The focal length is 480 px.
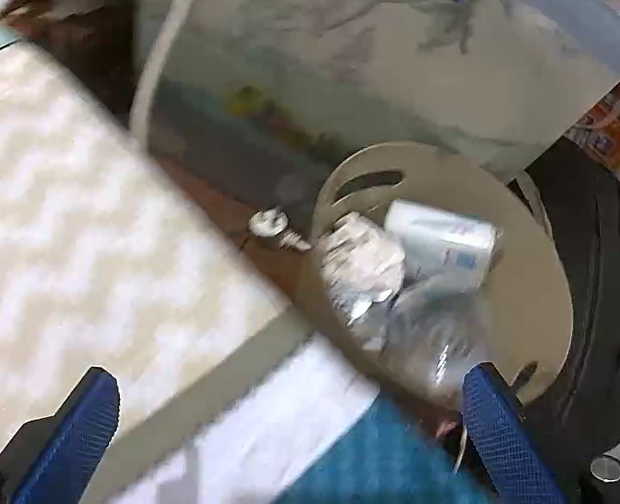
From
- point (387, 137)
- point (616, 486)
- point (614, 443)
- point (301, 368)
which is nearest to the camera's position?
point (616, 486)

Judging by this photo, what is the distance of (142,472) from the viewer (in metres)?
0.171

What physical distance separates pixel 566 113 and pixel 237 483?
1.138ft

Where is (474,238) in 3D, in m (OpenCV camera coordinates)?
(0.135, -0.011, 0.374)

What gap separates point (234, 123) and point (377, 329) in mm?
269

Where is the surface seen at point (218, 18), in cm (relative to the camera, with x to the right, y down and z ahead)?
(-7.6, -19.8, 36.4)

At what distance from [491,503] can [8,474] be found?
0.717 ft

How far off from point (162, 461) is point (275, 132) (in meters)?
0.331

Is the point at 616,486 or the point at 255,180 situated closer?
the point at 616,486

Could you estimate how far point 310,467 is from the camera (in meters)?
0.193

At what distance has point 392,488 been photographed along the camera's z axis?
0.197 m

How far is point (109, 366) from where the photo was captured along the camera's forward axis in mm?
192

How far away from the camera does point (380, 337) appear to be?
267 mm

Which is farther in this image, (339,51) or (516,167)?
(516,167)

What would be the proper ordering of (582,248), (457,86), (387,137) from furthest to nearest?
1. (582,248)
2. (387,137)
3. (457,86)

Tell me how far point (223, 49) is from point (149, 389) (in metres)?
0.307

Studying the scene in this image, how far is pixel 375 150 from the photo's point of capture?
1.164 ft

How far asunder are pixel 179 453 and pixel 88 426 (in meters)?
0.104

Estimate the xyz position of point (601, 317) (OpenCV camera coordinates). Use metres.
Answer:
(0.477, 0.106, 0.669)

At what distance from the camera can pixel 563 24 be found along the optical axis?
26.2 centimetres

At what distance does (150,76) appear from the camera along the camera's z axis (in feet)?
0.970

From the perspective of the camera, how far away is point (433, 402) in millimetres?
248

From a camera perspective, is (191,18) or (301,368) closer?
(301,368)
